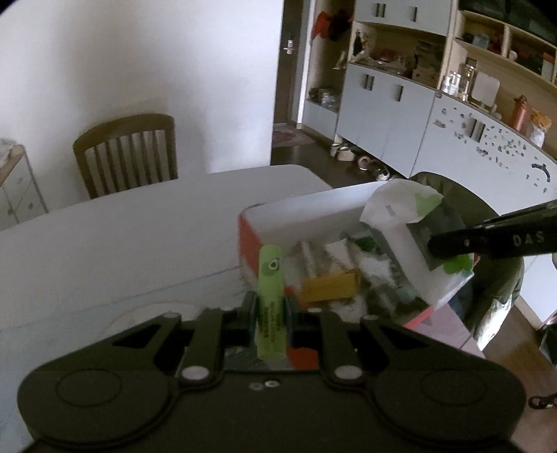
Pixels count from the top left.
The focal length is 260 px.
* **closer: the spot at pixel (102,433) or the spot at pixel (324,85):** The spot at pixel (102,433)
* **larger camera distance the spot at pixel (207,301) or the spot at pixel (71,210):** The spot at pixel (71,210)
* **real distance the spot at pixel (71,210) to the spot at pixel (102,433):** 64cm
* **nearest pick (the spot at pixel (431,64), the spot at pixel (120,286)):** The spot at pixel (120,286)
